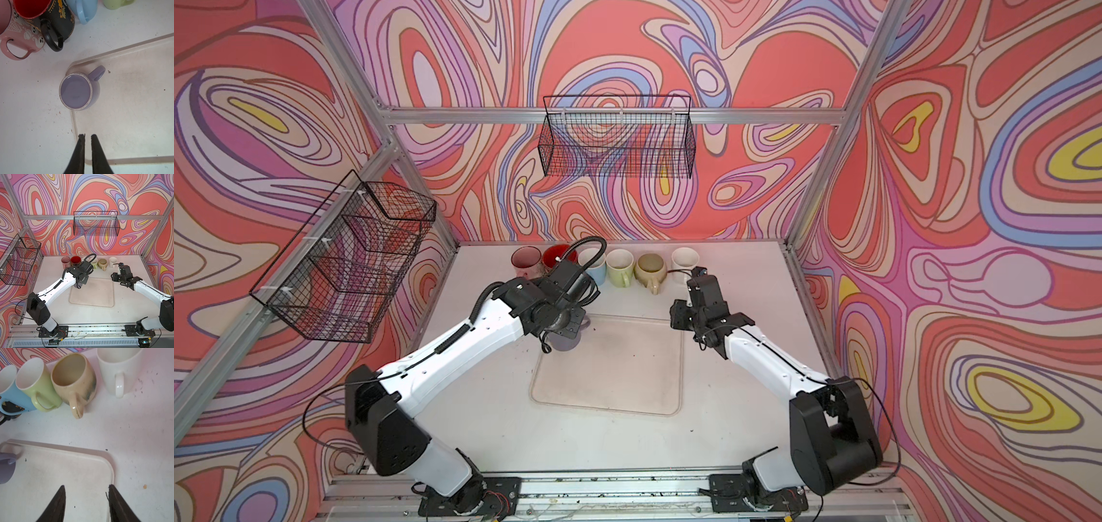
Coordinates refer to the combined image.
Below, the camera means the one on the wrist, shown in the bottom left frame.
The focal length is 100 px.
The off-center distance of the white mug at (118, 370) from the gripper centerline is 2 in right.
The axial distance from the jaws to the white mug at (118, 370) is 5 in.
